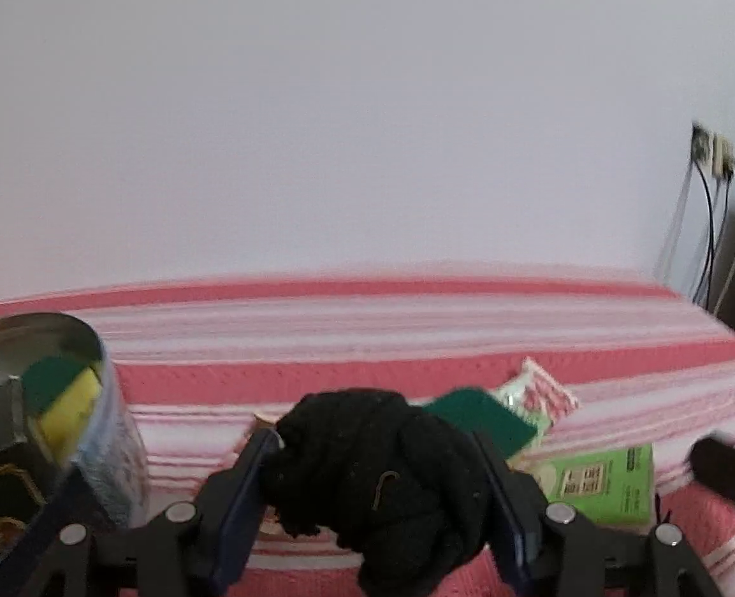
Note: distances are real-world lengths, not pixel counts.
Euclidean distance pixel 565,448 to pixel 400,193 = 380 mm
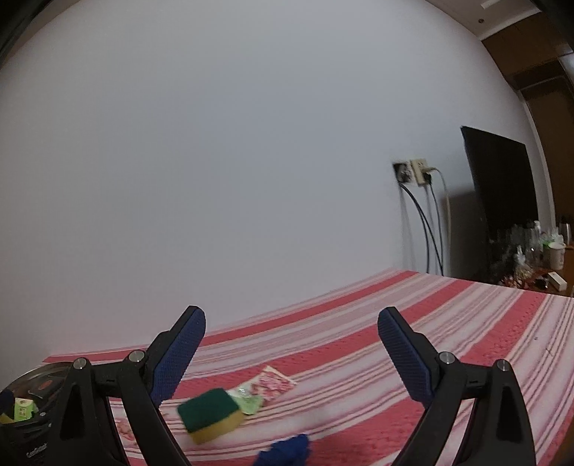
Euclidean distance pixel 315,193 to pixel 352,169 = 132 mm
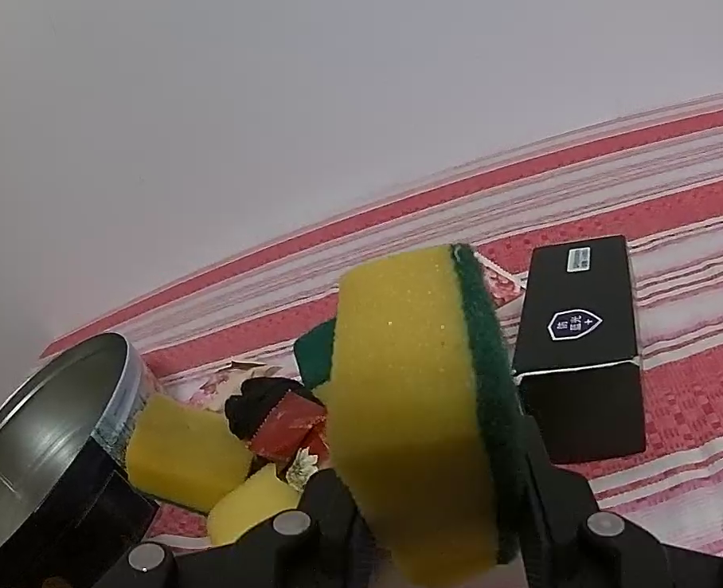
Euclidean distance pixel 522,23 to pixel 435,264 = 483 mm
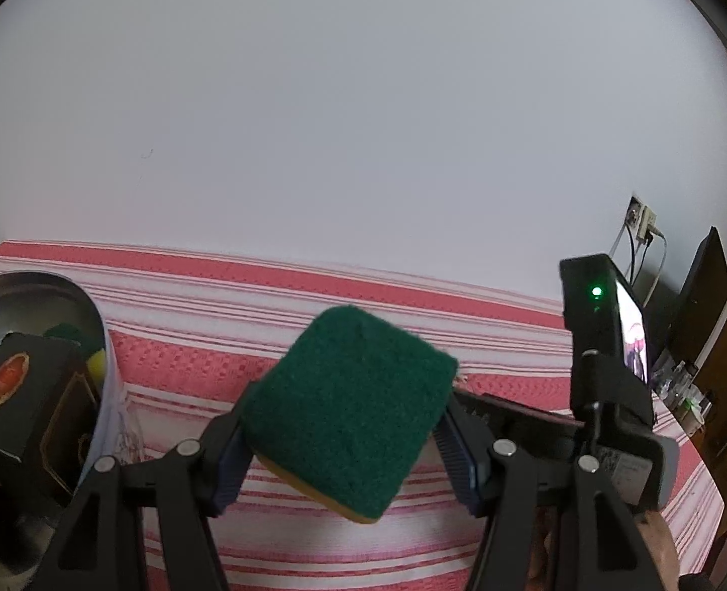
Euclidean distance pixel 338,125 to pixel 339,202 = 105 mm
